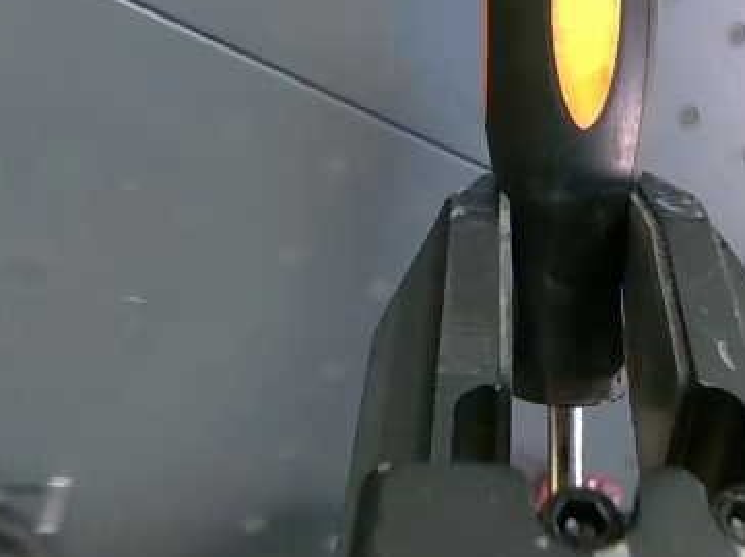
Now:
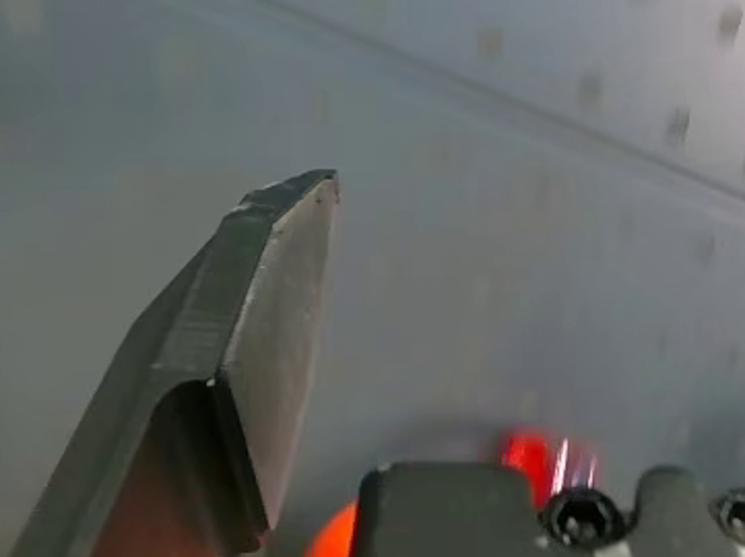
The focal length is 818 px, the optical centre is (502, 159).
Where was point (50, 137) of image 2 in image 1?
[250, 214]
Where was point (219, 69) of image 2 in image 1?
[374, 172]
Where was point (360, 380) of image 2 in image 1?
hidden
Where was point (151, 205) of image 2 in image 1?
[311, 268]
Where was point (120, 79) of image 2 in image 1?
[304, 176]
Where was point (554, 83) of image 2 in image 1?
hidden
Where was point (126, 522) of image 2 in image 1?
on the gripper
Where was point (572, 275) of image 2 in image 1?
hidden
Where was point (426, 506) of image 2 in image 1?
on the gripper
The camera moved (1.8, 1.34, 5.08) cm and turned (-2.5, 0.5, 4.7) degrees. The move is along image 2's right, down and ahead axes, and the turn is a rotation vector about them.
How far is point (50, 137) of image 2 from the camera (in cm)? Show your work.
In image 1: (250, 214)
Lens distortion: small
Without the rotation = (250, 214) rotated by (2.5, -0.5, -4.7) degrees = (247, 199)
Disparity in x = 247 - 50 = 197 px
Pixels from centre = 247 - 502 = -255 px
Depth = (focal length * move right - pixels from centre * move ahead) / disparity = (818 * 1.8 - (-255) * 5.08) / 197 = (1472.4 - (-1295.4)) / 197 = 2767.8 / 197 = 14.0 cm
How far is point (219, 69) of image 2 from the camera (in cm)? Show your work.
In image 1: (374, 172)
Lens distortion: small
Without the rotation = (374, 172) rotated by (2.5, -0.5, -4.7) degrees = (367, 147)
Disparity in x = 367 - 219 = 148 px
Pixels from centre = 367 - 502 = -135 px
Depth = (focal length * move right - pixels from centre * move ahead) / disparity = (818 * 1.8 - (-135) * 5.08) / 148 = (1472.4 - (-685.8)) / 148 = 2158.2 / 148 = 14.6 cm
